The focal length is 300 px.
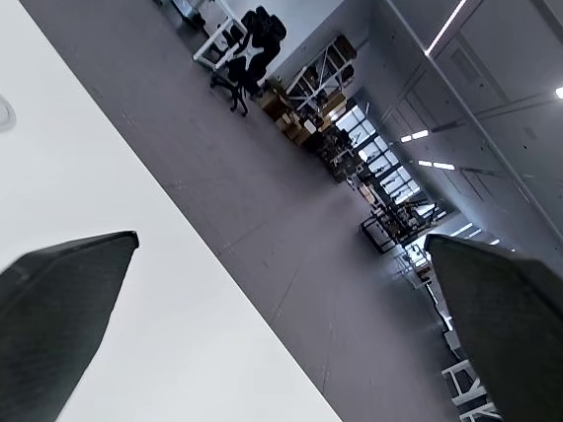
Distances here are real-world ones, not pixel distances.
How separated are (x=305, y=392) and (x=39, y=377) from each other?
0.341 meters

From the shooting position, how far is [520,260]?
6.2 cm

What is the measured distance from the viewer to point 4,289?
1.94 inches

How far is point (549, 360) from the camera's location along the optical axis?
5.0 cm

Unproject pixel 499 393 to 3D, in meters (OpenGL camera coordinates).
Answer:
(0.047, -0.039, -0.062)

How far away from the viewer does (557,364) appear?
0.158 feet

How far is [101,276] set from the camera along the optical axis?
82mm

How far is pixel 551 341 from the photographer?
50mm

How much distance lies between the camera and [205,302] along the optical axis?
1.002ft

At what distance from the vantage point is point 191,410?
22.5cm

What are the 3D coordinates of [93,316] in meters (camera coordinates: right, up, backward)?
(-0.049, -0.028, -0.078)

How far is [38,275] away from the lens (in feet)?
0.179

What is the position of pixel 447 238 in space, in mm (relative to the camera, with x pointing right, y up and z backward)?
(50, -8, -89)

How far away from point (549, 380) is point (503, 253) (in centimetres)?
2.6

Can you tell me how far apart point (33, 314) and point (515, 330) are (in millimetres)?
90
